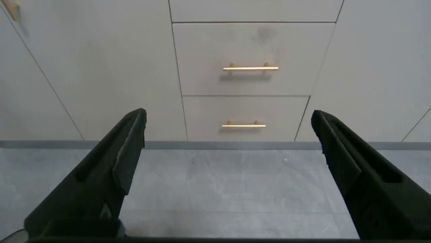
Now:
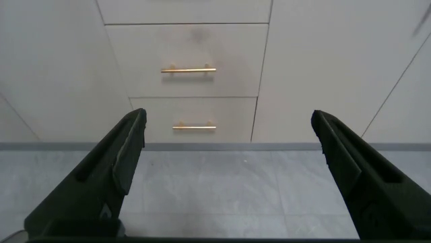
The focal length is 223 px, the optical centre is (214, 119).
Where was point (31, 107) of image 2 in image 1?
[79, 102]
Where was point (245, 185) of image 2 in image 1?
[290, 184]
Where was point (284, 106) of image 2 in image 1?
[332, 106]
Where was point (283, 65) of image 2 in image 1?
[341, 65]
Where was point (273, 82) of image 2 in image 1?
[327, 82]
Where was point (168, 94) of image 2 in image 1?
[220, 92]
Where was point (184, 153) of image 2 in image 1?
[226, 151]
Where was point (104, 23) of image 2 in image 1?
[171, 21]
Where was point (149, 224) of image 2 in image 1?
[199, 221]
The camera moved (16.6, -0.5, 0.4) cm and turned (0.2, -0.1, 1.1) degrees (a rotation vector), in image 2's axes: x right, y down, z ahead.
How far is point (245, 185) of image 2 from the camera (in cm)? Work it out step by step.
Match in image 1: (290, 184)
Lens distortion: small
Corrected for the turn = (290, 184) rotated by (-0.2, 0.1, -1.1) degrees = (292, 183)
Shift in x = 292 − 245 = 47 px
Pixels from centre = 292 − 214 = 78 px
Depth = (focal length × move right − pixels from centre × move ahead) / shift = (223 × 16.6 − 78 × 0.4) / 47 = (3701.8 − 31.2) / 47 = 3670.6 / 47 = 78.1 cm
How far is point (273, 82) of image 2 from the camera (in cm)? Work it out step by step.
Match in image 1: (327, 82)
Lens distortion: small
Corrected for the turn = (327, 82) rotated by (-0.2, 0.1, -1.1) degrees = (327, 81)
Shift in x = 327 − 273 = 54 px
Pixels from centre = 327 − 214 = 113 px
Depth = (focal length × move right − pixels from centre × move ahead) / shift = (223 × 16.6 − 113 × 0.4) / 54 = (3701.8 − 45.2) / 54 = 3656.6 / 54 = 67.7 cm
